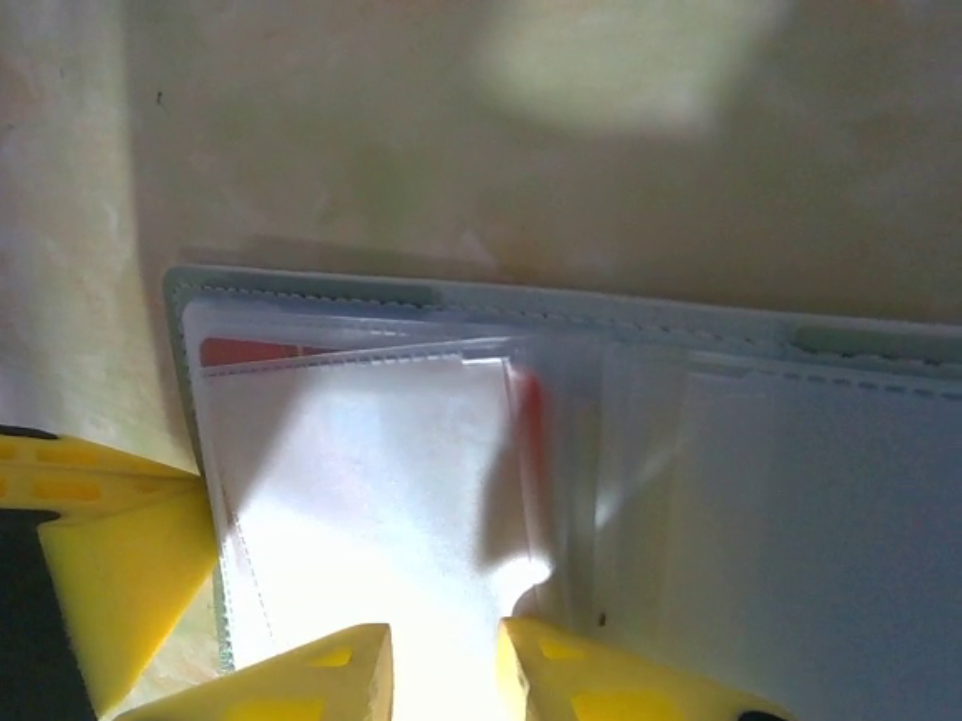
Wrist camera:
How far away from the viewer does the red card seen at [241, 352] sit?
9.8 cm

How far away from the viewer does the sleeve seen at [365, 481] sit?
9.4 cm

am i left of the red card seen at [241, 352]
no

